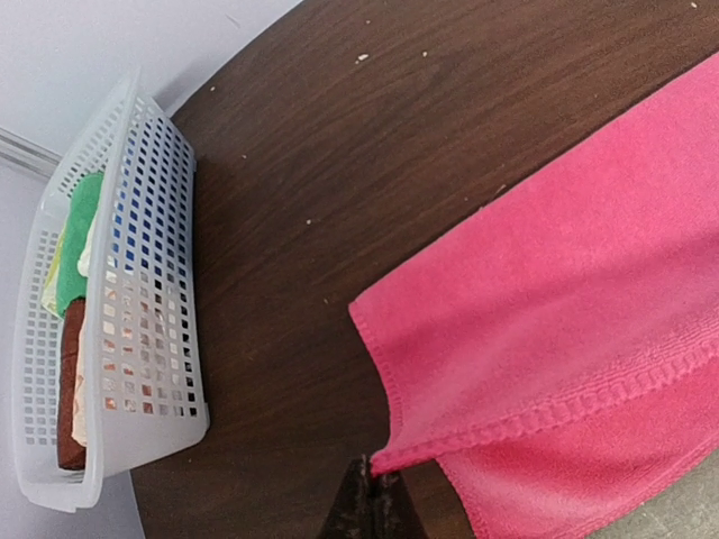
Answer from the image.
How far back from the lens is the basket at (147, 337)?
~20.3 cm
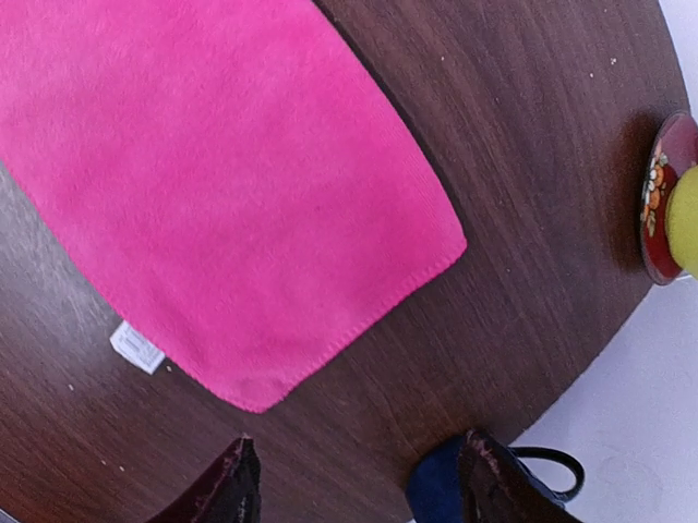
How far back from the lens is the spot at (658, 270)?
~24.5 cm
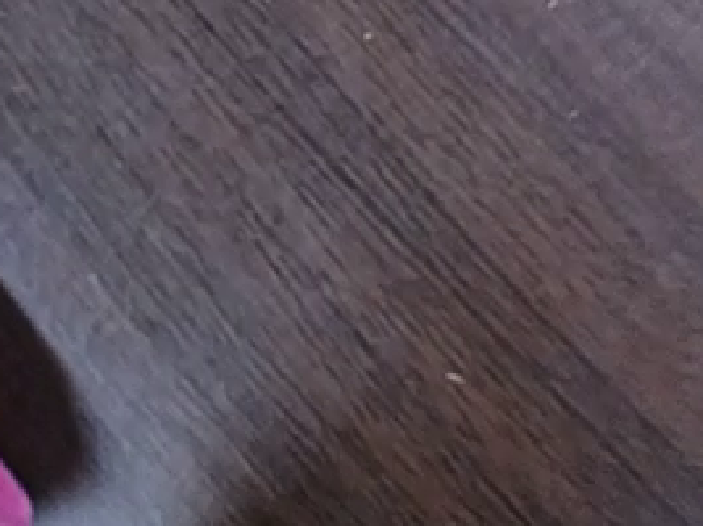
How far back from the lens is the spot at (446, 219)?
~10.7 cm
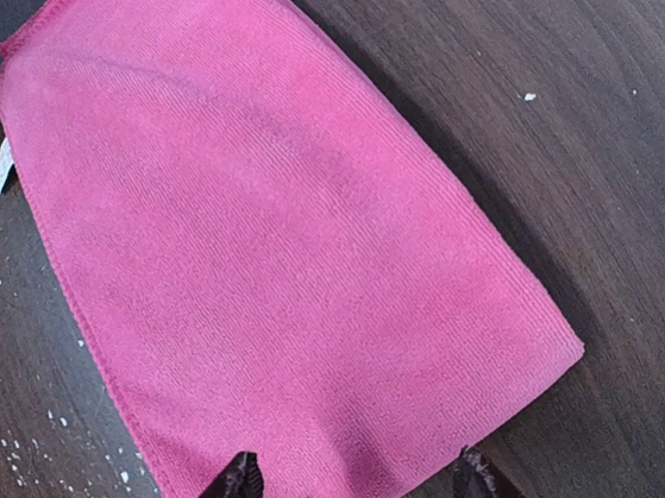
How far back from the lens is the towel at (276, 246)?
~12.7 cm
